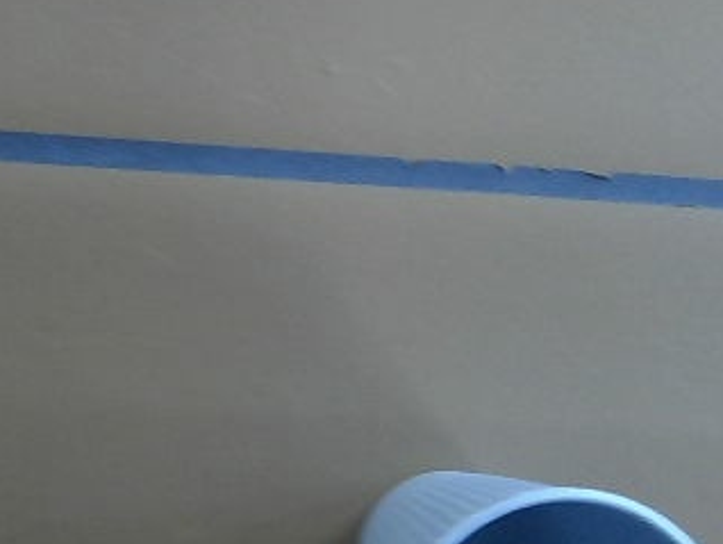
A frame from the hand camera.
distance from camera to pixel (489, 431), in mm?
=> 335
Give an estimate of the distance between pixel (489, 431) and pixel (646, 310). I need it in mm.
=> 63
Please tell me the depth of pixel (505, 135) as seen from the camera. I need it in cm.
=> 33.9
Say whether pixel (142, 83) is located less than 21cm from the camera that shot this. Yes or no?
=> No.
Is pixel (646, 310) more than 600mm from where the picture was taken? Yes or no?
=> No.
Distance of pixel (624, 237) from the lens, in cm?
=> 34.5
